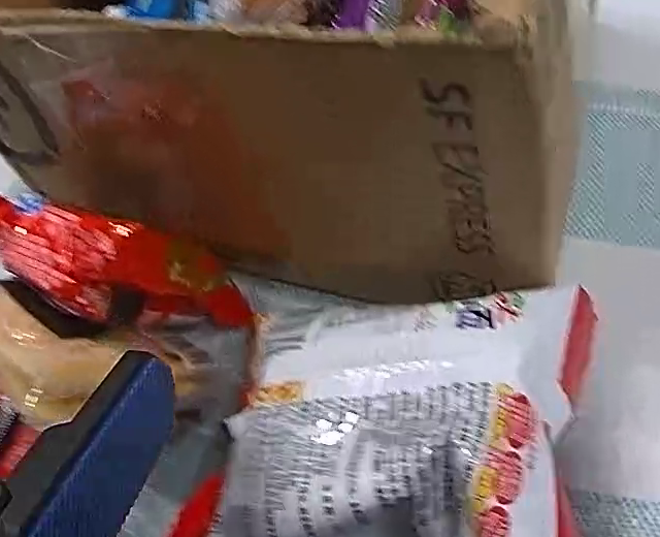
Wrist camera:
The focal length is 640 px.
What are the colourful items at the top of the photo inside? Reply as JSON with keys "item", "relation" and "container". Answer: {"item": "colourful items", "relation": "in", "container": "cardboard box"}
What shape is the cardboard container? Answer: Box-shaped, with rectangular sides
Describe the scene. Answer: An open cardboard box with handwriting on its side holds colourful items. In front of it lie shiny packages, one mostly red and another white and silver with red parts. A dark blue and black gripper part reaches in from the lower left, and the surface below is pale with patterned patches.
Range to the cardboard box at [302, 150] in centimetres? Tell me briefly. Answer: That's 14.9 cm.
